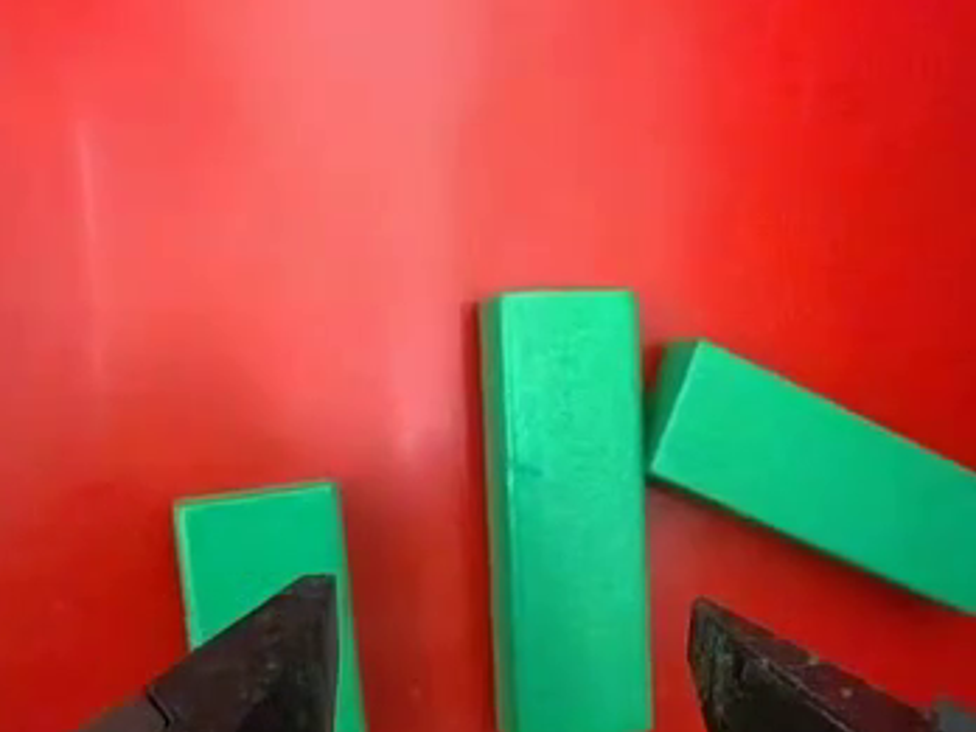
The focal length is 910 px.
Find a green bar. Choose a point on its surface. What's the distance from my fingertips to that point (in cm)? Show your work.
Where the fingertips would meet: at (507, 617), depth ≈ 11.0 cm
Green bar: at (767, 450), depth ≈ 16.8 cm
Forward = object depth - fingertip depth = 16.8 - 11.0 = 5.8 cm
Right of the fingertips ≈ 5.3 cm
Down from the fingertips ≈ -2.1 cm
Total distance = √(forward² + right² + down²) = √(5.8² + 5.3² + (-2.1)²) = 8.1 cm
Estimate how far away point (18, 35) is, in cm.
14.5
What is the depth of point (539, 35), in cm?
16.7
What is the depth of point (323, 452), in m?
0.163
